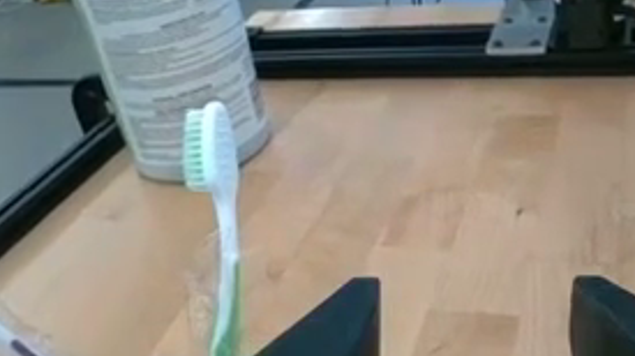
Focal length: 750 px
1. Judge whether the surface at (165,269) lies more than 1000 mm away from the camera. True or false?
false
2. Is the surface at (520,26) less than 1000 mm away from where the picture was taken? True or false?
true
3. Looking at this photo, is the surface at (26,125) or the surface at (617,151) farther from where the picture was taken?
My answer is the surface at (26,125).
